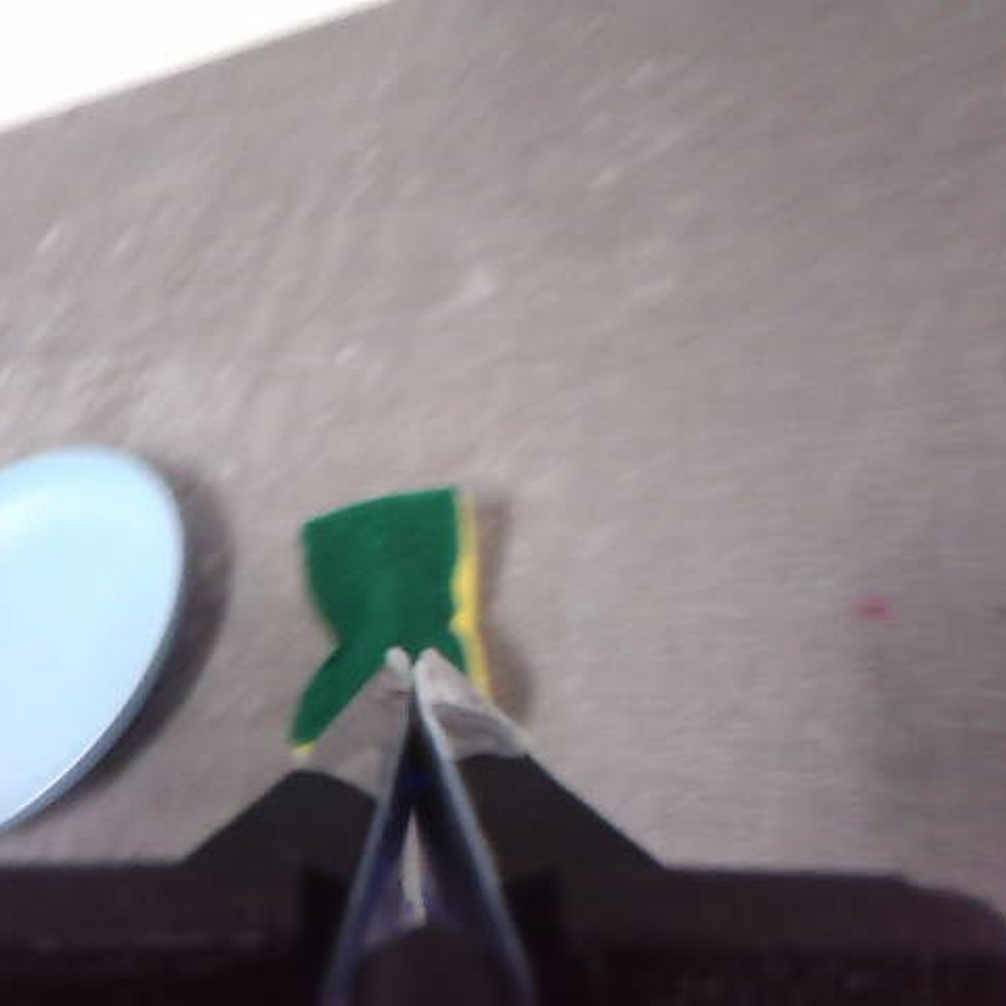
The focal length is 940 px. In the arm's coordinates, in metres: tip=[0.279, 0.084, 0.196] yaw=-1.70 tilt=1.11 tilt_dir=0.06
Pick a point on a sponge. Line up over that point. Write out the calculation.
Sponge: at (386, 600)
Going straight down, the gripper lands at: (642, 994)
Offset right in the image ≈ -0.067 m
Offset up in the image ≈ 0.125 m
Image right, in the arm's axes = (cos(yaw), sin(yaw)) = (cos(-1.70), sin(-1.70)) = (-0.129, -0.992)
Image up, in the arm's axes = (-sin(yaw), cos(yaw)) = (0.992, -0.129)
Move = offset right × image right + offset up × image up = -0.067 × (-0.129, -0.992) + 0.125 × (0.992, -0.129) = (0.133, 0.050) m
Target = tip + move = (0.279, 0.084) + (0.133, 0.050) = (0.412, 0.134) m
Distance to move = √(0.133² + 0.050²) = 0.142 m
Lined up before the move (within 0.02 m)? 0.142 ≥ 0.02, so no
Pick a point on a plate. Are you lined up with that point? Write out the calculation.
Plate: at (1, 638)
Going straight down, the gripper lands at: (642, 994)
Offset right in the image ≈ -0.275 m
Offset up in the image ≈ 0.172 m
Image right, in the arm's axes = (cos(yaw), sin(yaw)) = (cos(-1.70), sin(-1.70)) = (-0.129, -0.992)
Image up, in the arm's axes = (-sin(yaw), cos(yaw)) = (0.992, -0.129)
Move = offset right × image right + offset up × image up = -0.275 × (-0.129, -0.992) + 0.172 × (0.992, -0.129) = (0.206, 0.251) m
Target = tip + move = (0.279, 0.084) + (0.206, 0.251) = (0.485, 0.335) m
Distance to move = √(0.206² + 0.251²) = 0.325 m
Lined up (within 0.02 m)? 0.325 ≥ 0.02, so no
